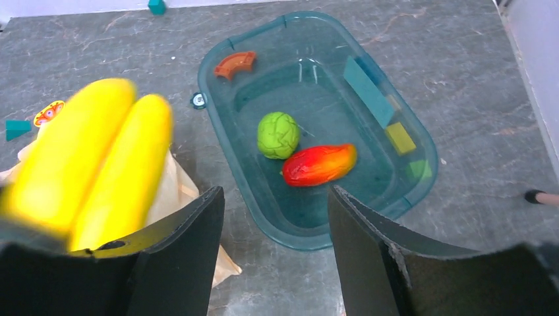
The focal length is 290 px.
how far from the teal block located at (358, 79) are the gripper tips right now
About 35.5 cm.
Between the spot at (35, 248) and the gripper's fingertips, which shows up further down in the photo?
The spot at (35, 248).
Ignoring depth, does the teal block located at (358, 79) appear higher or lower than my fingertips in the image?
Higher.
